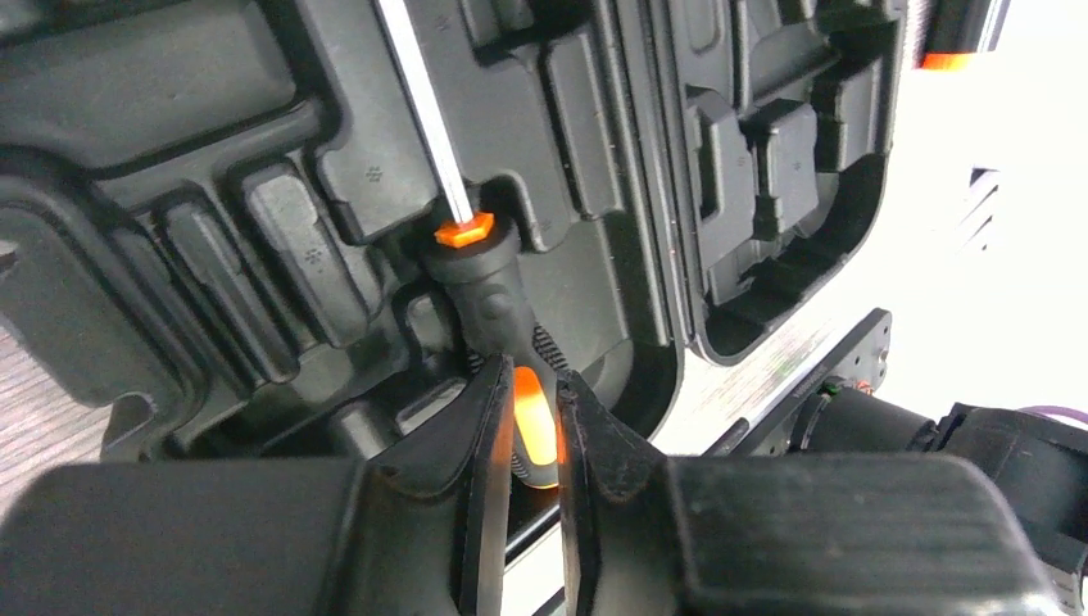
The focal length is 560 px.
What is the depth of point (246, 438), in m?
0.134
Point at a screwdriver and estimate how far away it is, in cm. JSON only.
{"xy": [470, 259], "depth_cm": 13.4}
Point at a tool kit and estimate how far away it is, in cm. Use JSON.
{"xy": [345, 195], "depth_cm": 11.8}
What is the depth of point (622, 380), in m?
0.216
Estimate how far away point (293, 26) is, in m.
0.106
